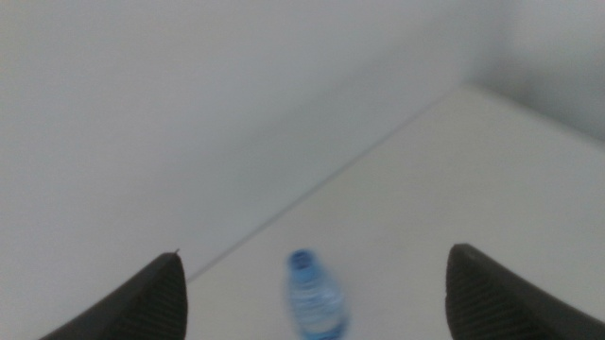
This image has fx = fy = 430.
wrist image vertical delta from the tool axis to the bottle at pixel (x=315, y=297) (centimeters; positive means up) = -21.9
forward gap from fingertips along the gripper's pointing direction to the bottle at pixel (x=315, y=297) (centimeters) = 27.9
